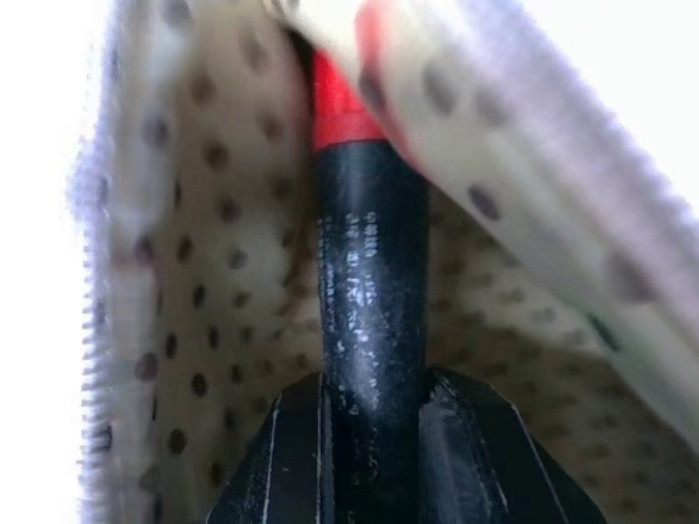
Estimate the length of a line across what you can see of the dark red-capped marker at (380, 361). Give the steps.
Actual size ~ 1.5 cm
Endpoints: (325, 364), (423, 360)
Apparent size = sqrt((423 - 325)**2 + (364 - 360)**2) = 98 px
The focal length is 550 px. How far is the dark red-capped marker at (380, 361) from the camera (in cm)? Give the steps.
Depth = focal length * actual size / apparent size = 550 * 1.5 / 98 = 8.4 cm
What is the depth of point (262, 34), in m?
0.076
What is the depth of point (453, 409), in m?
0.080
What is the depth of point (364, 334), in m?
0.082
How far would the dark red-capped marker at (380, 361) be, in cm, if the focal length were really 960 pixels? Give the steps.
Depth = focal length * actual size / apparent size = 960 * 1.5 / 98 = 14.7 cm
